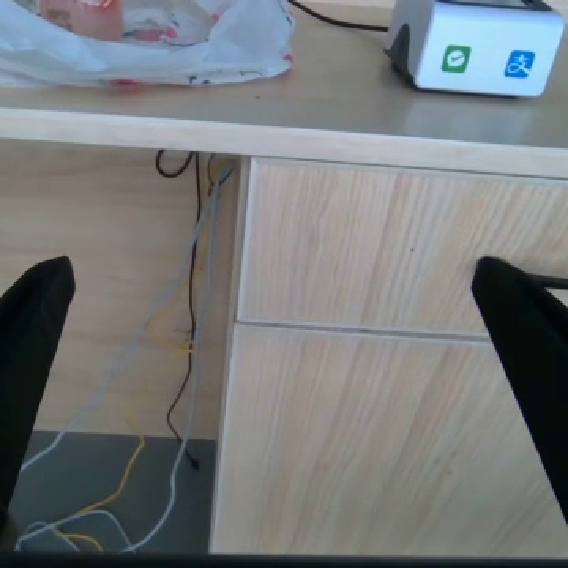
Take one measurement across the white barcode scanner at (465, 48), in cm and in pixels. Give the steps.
True size ≈ 12.9 cm
Opposite edges: (385, 48), (559, 48)
Size in pixels = 559 − 385 = 174 px
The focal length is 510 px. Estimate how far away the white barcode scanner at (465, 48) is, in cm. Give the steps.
Depth = focal length × true size / size in pixels = 510 × 12.9 / 174 = 37.8 cm
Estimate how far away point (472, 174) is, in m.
0.320
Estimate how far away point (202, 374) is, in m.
1.138
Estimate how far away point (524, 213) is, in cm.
33.1
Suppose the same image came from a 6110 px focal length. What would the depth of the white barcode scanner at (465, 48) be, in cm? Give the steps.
Depth = focal length × true size / size in pixels = 6110 × 12.9 / 174 = 453.0 cm
